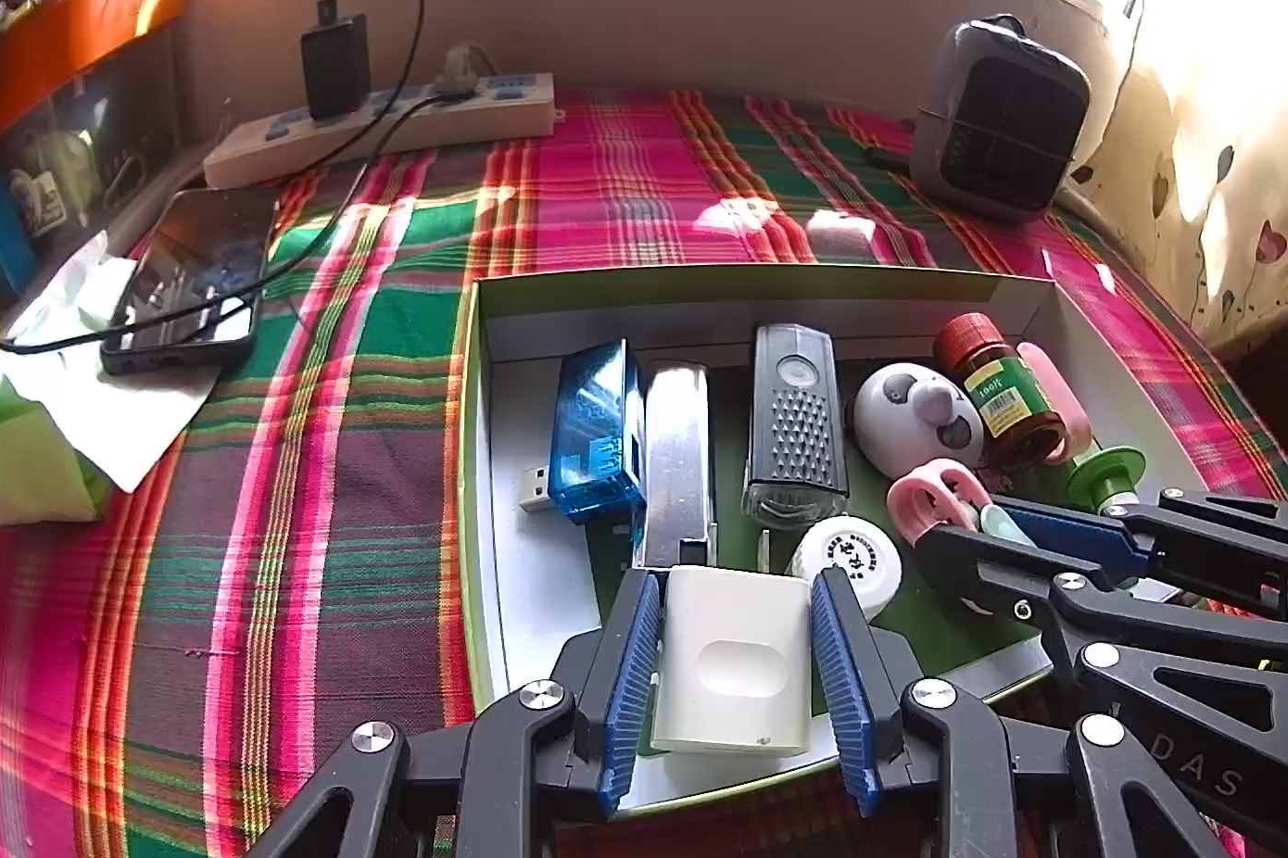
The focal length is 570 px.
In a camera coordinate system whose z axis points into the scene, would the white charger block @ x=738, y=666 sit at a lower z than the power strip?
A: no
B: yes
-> B
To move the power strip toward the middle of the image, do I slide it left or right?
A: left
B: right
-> B
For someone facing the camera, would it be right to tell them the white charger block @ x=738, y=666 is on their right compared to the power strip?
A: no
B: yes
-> A
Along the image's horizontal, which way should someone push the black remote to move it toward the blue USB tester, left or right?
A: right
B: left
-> B
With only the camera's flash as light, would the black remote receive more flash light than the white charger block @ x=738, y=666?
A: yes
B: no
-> B
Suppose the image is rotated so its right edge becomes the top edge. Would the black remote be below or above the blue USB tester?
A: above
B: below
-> A
